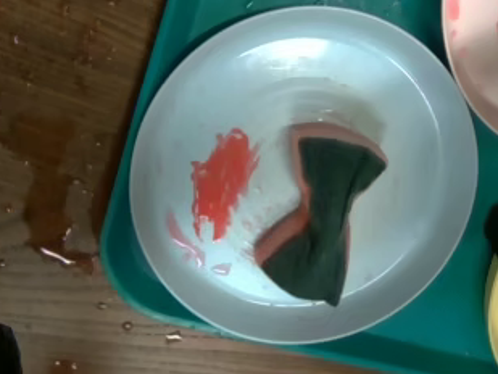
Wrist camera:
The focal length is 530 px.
**Grasp planning: width of the white plate at <310, 63> in cm?**
18.8 cm

**What's the distance to the sponge from the camera position in cm?**
26.5 cm

